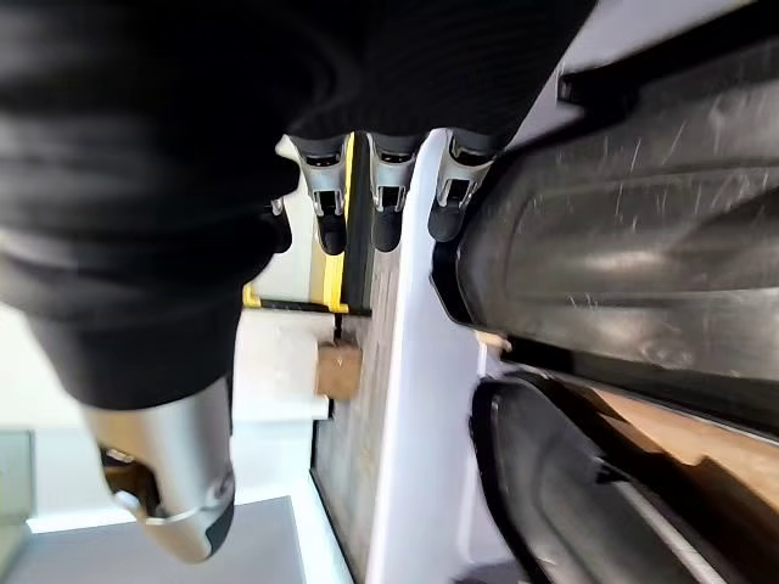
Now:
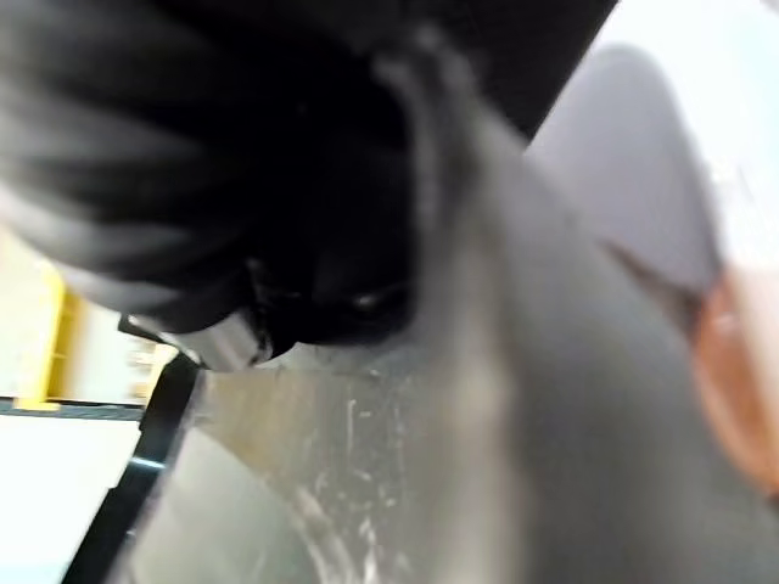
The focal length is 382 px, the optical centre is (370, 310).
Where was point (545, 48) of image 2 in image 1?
on the gripper
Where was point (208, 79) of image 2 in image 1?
on the gripper
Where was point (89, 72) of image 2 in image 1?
on the gripper
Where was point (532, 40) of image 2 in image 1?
on the gripper
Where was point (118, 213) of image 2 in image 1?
on the gripper
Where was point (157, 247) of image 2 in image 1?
on the gripper
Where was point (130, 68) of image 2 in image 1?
on the gripper
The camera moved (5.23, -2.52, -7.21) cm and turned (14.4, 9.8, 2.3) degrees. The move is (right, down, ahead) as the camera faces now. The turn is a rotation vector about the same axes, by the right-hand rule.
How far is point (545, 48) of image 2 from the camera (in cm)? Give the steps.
In image 1: it moves with the camera, so can't triangulate
Depth ≈ 6.4 cm
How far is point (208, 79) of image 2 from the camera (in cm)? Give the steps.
In image 1: it moves with the camera, so can't triangulate
Depth ≈ 4.6 cm
